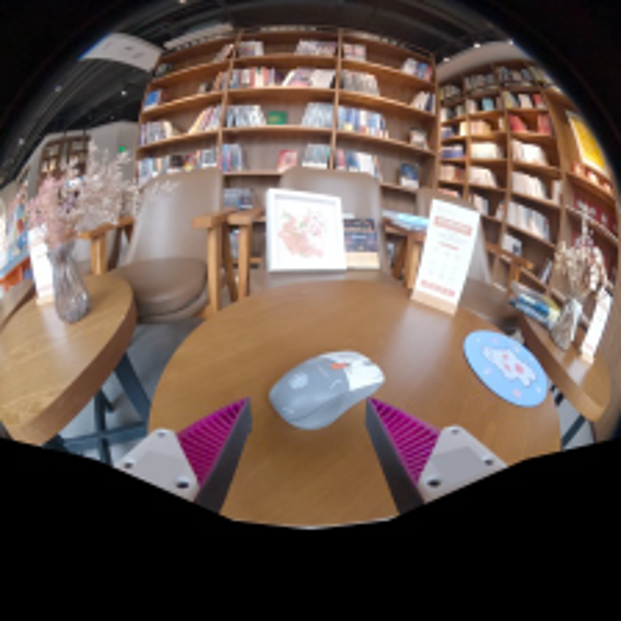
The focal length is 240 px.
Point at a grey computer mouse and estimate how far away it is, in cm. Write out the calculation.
Position in the image: (320, 389)
Edges: (307, 361), (343, 411)
Size in pixels = sqrt((343 - 307)**2 + (411 - 361)**2) = 62 px
Real size ~ 6.1 cm
Depth = focal length * real size / size in pixels = 240 * 6.1 / 62 = 23.6 cm
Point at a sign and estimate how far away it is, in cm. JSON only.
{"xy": [450, 231], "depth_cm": 39.9}
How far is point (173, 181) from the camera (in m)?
0.882
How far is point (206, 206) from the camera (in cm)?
90.9
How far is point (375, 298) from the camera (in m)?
0.476
